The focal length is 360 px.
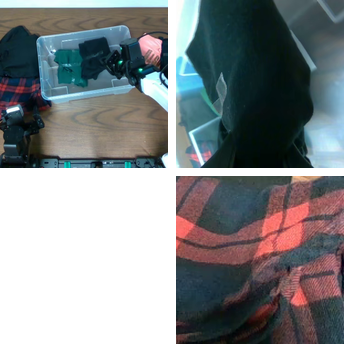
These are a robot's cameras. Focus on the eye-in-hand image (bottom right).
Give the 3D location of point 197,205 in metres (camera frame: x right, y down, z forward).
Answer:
(-0.040, -0.035, 0.227)

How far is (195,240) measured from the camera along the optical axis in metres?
0.21

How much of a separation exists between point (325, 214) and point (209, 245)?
6.9 centimetres

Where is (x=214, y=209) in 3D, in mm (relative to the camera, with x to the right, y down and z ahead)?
(-30, -32, 227)

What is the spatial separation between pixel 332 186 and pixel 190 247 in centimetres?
8.5

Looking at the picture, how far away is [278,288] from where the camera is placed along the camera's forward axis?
17.7 cm

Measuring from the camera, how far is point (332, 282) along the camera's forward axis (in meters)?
0.19

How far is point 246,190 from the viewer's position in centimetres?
23.8

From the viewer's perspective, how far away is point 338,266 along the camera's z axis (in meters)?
0.20

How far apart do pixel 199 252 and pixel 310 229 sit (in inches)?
2.55

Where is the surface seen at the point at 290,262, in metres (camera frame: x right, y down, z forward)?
(0.014, 0.001, 0.177)

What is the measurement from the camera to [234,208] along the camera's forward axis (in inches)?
8.99

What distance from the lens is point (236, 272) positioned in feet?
0.62

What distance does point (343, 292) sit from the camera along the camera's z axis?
19.6 cm

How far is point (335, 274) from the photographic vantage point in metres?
0.19
